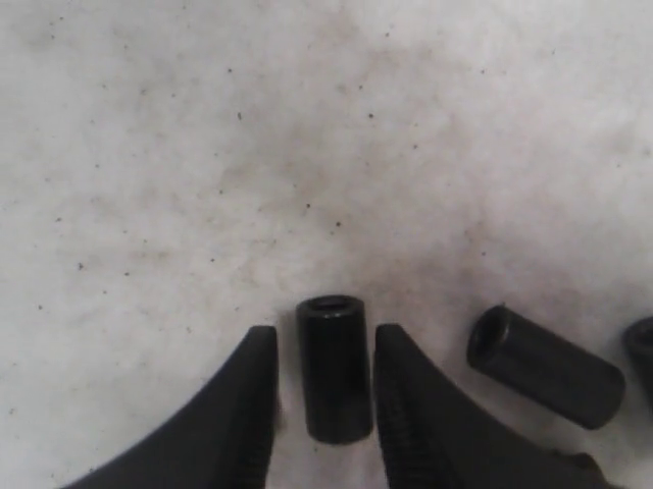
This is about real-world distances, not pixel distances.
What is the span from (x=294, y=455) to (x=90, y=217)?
3.41 inches

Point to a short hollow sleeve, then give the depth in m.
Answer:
(334, 369), 0.120 m

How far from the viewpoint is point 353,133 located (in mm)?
129

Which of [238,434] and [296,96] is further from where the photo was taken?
[296,96]

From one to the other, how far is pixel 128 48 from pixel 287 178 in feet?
0.170

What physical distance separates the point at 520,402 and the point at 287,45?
0.114 metres

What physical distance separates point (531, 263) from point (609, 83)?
4.9 cm

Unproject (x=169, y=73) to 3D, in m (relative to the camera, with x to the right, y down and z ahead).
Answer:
(-0.040, -0.038, 0.128)

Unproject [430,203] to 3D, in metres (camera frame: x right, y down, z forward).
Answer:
(0.027, -0.005, 0.131)

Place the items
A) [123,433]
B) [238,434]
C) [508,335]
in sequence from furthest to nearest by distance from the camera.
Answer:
[123,433] > [508,335] > [238,434]

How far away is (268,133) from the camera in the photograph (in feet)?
0.425

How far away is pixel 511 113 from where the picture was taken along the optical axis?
0.419 feet

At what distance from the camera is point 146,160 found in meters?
0.131

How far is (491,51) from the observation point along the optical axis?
126 millimetres

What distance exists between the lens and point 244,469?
0.239 ft

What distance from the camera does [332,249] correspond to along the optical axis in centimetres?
13.3

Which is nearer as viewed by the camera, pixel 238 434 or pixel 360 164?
pixel 238 434

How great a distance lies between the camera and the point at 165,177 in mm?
132
